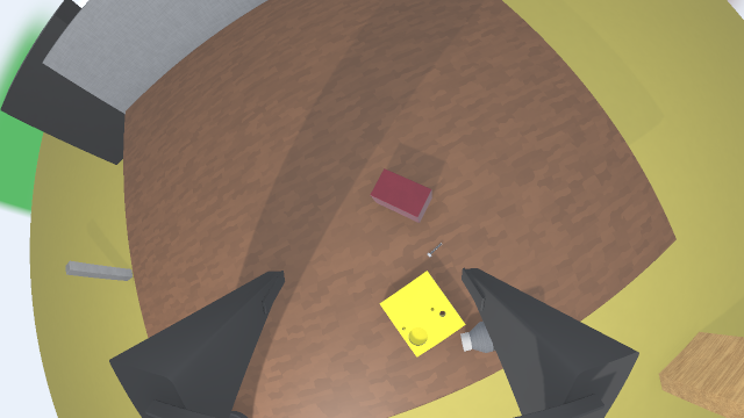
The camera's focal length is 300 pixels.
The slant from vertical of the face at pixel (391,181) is 90 degrees.
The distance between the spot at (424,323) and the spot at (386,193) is 22.2 cm.
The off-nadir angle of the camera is 18 degrees.
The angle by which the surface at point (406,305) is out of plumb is 90 degrees.
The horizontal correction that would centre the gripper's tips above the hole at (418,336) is 9.8 cm.
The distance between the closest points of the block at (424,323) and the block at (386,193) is 8.5 cm.
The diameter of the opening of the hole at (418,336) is 3.2 cm.
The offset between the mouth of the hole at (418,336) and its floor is 1.0 cm.
